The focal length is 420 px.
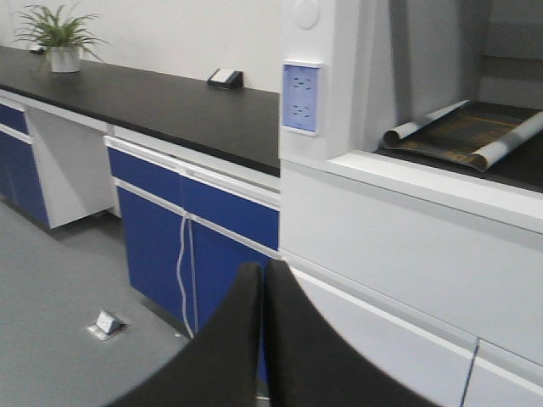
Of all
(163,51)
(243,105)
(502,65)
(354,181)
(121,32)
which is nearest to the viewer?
(354,181)

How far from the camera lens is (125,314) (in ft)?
5.335

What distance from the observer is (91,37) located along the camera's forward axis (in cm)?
226.6

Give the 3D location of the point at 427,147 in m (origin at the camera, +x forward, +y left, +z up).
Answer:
(0.795, -0.312, 0.068)

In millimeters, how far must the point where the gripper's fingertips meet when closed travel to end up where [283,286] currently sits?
23

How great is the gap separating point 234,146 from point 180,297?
0.655 metres

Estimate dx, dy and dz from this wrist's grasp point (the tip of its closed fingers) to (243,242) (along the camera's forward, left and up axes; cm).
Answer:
(97.5, 4.8, -12.5)

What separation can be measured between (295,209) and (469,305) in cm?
32.1

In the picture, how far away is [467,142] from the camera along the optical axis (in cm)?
83.9

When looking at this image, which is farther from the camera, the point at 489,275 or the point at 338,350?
the point at 489,275

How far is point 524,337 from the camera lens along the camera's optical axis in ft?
1.891

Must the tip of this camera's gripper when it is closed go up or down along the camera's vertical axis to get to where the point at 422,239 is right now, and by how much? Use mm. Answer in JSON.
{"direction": "down", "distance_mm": 54}

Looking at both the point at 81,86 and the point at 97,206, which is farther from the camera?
the point at 97,206

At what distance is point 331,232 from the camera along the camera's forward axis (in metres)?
0.745

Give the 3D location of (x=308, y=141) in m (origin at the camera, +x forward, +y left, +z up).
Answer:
(0.708, -0.078, 0.072)

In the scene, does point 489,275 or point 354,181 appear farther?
point 354,181

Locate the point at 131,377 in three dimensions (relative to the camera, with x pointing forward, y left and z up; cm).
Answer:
(134.8, 42.0, -62.2)

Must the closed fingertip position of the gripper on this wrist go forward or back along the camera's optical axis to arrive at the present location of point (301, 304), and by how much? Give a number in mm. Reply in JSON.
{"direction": "back", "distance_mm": 30}

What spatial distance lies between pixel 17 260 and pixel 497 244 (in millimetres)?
2037

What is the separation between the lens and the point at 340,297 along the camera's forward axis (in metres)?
0.771

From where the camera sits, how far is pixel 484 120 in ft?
3.257

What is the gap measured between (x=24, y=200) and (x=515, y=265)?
90.07 inches

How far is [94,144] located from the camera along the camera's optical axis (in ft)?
6.989

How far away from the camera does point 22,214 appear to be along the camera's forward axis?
239.4 cm

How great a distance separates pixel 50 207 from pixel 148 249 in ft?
2.792

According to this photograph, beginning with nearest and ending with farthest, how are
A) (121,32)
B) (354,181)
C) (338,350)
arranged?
(338,350) < (354,181) < (121,32)

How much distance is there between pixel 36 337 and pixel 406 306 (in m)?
1.373
